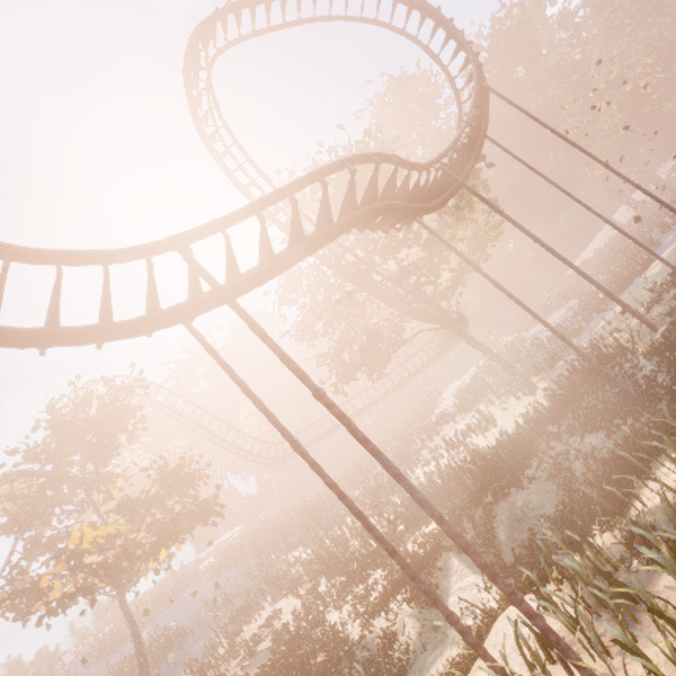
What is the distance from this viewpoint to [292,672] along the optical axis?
59.5 feet

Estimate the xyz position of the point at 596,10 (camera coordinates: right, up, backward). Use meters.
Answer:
(40.67, 51.70, -73.97)

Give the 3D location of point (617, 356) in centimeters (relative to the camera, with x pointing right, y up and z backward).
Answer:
(1006, -57, -1827)

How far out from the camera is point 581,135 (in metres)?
57.0

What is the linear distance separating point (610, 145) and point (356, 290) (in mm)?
56985

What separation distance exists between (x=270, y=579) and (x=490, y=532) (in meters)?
21.9

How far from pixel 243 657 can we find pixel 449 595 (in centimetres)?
1357

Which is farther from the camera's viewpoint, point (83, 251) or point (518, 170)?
point (518, 170)

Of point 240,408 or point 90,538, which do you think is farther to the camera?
point 240,408

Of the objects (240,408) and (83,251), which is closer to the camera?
(83,251)

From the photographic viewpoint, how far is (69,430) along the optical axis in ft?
83.9

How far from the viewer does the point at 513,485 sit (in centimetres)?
1664

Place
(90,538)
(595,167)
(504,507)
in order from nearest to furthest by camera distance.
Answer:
(504,507), (90,538), (595,167)

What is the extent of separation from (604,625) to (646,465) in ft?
22.8

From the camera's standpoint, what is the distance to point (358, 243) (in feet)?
98.4

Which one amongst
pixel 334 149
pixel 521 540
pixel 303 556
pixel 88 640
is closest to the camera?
pixel 521 540

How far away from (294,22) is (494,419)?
79.2 feet

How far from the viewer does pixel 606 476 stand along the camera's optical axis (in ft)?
47.6

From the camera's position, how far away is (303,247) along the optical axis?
11.0 meters

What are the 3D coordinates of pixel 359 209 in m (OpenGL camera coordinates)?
(0.55, 3.26, -12.22)

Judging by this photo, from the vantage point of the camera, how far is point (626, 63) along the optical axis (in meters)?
64.8

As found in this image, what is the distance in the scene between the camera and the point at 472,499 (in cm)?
1743

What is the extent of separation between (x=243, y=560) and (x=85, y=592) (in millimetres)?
23495
